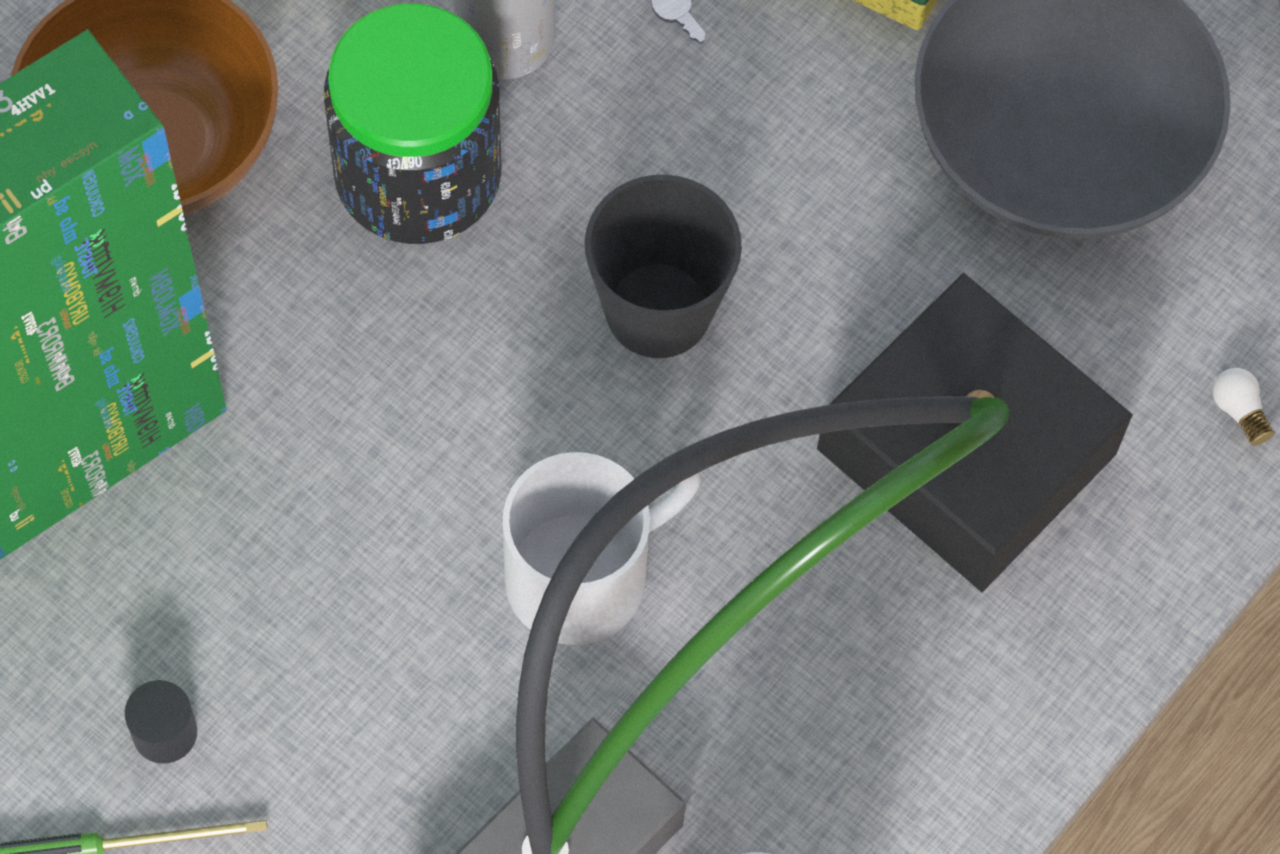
Q: Depth estimate for the cup at (661, 261), please. Report lengths in m.
A: 1.72 m
Q: How far away from the viewer does the point at (1007, 332) sit (m)?
A: 1.66 m
Q: Next, the distance between the mug at (553, 525) and the cylinder at (161, 721). Report lengths in m.
A: 0.22 m
Q: From the jar at (413, 123), how far is the point at (1039, 374) (m)?
A: 0.33 m
Q: Is the gap between the camera and the mug at (553, 525) smaller than 0.7 m?
A: No
